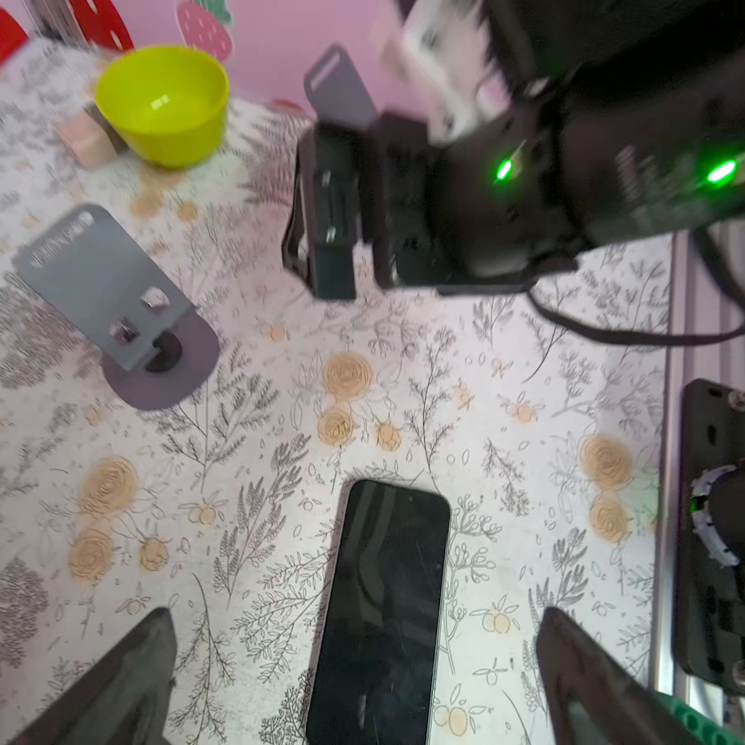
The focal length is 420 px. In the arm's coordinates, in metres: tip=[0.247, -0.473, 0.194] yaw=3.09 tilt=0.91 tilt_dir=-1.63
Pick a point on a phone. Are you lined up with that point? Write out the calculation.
Phone: at (374, 671)
Going straight down, the gripper lands at: (350, 613)
Gap right in the image ≈ 0.015 m
Gap up in the image ≈ -0.029 m
Image right, in the arm's axes = (cos(yaw), sin(yaw)) = (cos(3.09), sin(3.09)) = (-0.999, 0.052)
Image up, in the arm's axes = (-sin(yaw), cos(yaw)) = (-0.052, -0.999)
Move = gap right · image right + gap up · image up = 0.015 · (-0.999, 0.052) + (-0.029) · (-0.052, -0.999) = (-0.013, 0.030) m
Goal = tip + move = (0.247, -0.473) + (-0.013, 0.030) = (0.234, -0.443) m
Length of the move = √((-0.013)² + 0.030²) = 0.033 m
Lined up (within 0.02 m)? 0.033 ≥ 0.02, so no
